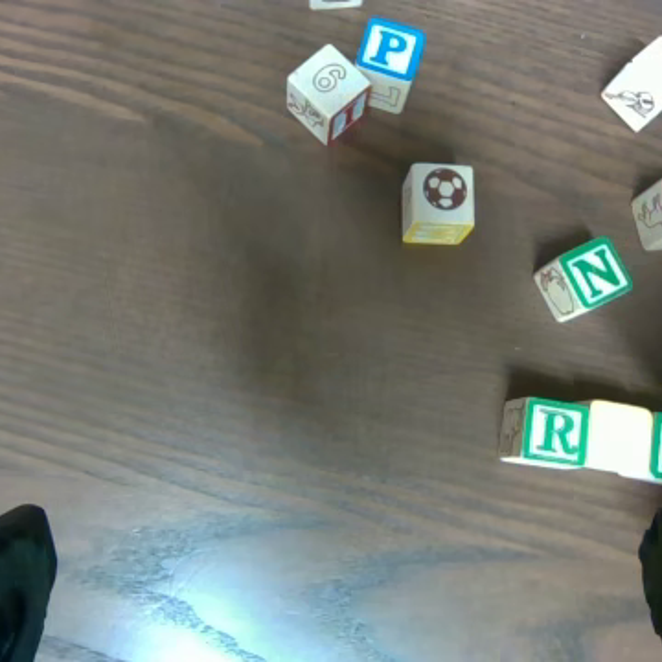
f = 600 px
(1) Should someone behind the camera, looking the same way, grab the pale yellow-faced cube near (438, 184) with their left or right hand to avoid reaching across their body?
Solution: Right.
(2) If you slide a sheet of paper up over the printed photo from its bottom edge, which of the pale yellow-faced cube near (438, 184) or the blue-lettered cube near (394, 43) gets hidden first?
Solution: The pale yellow-faced cube.
